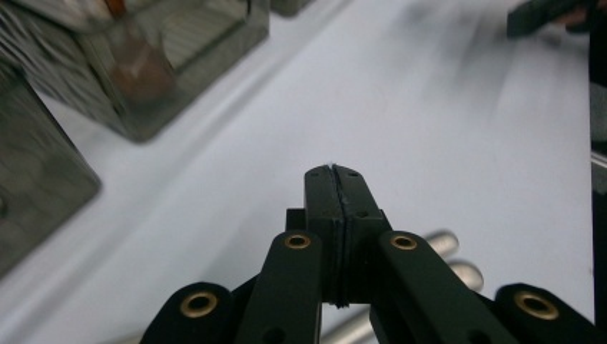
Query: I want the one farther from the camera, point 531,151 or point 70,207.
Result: Point 531,151, by depth.
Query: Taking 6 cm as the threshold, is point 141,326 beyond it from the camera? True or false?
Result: true
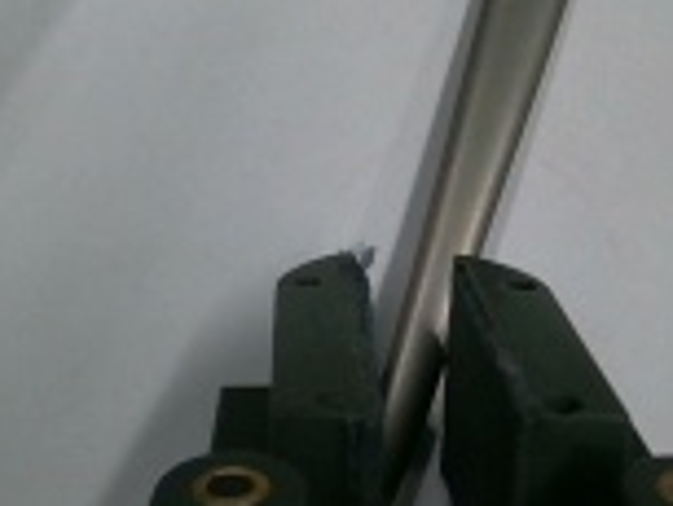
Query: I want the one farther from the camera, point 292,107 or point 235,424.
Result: Point 292,107, by depth.
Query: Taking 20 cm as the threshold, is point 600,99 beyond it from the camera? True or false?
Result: false
